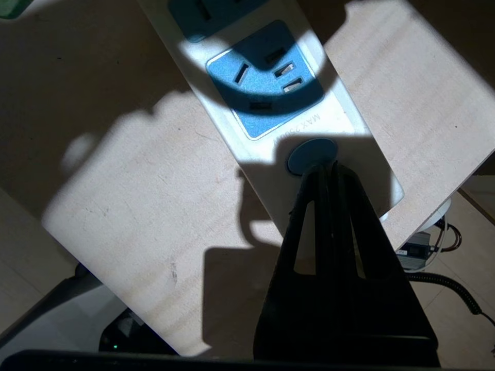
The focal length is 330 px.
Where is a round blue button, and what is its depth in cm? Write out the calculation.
Pixel: (309, 153)
Opposite edges: (286, 166), (336, 144)
Apparent size = sqrt((336 - 286)**2 + (166 - 144)**2) = 55 px
Physical size ~ 2.1 cm
Depth = focal length * physical size / apparent size = 330 * 2.1 / 55 = 12.6 cm
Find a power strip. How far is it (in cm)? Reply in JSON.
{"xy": [327, 121], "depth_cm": 12.8}
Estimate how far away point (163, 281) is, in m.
0.18
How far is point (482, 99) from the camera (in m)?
0.20
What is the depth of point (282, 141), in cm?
12.8
